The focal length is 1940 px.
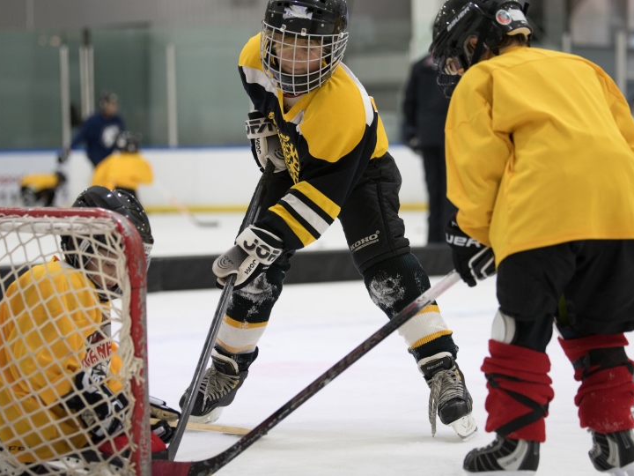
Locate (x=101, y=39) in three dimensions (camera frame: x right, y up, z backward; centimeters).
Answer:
(-227, 209, -2050)

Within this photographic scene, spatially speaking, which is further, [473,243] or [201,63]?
[201,63]

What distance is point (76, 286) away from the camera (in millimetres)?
3306

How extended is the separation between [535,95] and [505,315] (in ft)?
1.15

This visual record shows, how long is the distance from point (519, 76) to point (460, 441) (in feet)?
3.93

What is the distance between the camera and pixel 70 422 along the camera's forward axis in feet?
11.3

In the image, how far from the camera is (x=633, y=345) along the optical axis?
240 inches

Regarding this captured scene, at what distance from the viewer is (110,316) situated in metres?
3.32

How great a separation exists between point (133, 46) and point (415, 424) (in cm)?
1660

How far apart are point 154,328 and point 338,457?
10.3ft

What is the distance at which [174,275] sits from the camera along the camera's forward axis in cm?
890

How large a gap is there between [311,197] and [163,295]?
16.1 ft

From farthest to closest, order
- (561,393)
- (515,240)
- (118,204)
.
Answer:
(561,393) > (118,204) > (515,240)

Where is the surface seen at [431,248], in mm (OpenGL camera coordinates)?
(560, -50, -9543)

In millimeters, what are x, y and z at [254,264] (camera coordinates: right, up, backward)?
(-125, -53, -3860)

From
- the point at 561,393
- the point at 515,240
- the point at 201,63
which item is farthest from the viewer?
the point at 201,63

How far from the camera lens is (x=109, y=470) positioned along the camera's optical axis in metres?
3.26

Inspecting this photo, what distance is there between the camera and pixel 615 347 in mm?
3164

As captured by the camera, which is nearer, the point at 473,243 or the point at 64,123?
the point at 473,243

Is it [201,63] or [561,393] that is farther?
[201,63]

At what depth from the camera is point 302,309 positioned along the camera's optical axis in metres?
7.73

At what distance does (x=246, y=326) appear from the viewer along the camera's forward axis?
448 centimetres

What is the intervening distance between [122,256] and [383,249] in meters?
1.25
